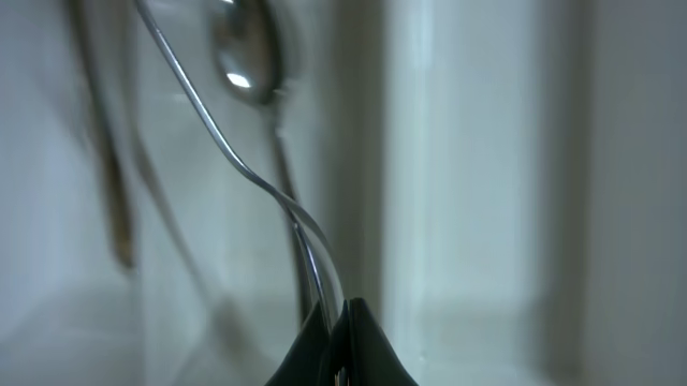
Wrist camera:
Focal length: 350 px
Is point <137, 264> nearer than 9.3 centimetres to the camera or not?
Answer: no
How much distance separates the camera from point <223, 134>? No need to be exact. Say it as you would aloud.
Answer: seventeen centimetres
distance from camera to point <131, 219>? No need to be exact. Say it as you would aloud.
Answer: eighteen centimetres
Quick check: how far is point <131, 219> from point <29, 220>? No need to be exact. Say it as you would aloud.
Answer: five centimetres
